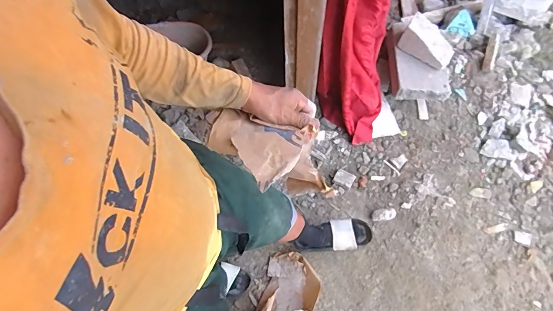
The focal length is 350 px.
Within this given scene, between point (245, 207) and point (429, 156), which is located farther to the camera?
point (429, 156)

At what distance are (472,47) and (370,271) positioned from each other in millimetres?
1063

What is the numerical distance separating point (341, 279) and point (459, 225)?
49.4 cm

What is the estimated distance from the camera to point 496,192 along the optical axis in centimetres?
136.7

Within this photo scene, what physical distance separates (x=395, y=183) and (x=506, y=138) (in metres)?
0.50

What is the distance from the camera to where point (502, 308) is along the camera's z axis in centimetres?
120.2

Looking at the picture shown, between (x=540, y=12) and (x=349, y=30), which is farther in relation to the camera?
(x=540, y=12)

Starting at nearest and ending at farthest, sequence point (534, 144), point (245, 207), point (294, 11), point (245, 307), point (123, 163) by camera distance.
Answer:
point (123, 163), point (245, 207), point (294, 11), point (245, 307), point (534, 144)

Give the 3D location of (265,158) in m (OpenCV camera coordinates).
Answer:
(-0.016, 0.004, 0.485)

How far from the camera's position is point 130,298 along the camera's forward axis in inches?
12.45

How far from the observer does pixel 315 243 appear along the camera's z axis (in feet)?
3.77

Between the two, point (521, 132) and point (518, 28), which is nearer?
point (521, 132)

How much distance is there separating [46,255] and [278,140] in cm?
31.8

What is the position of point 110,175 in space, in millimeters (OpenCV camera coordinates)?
(-123, 15, 259)

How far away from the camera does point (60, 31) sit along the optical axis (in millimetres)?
228

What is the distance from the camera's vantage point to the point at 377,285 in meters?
1.22

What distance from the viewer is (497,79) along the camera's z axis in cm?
149.3

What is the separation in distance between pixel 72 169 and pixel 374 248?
121.1 cm

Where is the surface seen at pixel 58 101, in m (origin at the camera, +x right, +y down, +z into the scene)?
(-0.133, -0.033, 0.216)

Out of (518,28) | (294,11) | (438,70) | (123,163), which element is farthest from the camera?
(518,28)

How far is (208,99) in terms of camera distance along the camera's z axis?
0.50m

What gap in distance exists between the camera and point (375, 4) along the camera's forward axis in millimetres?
1071
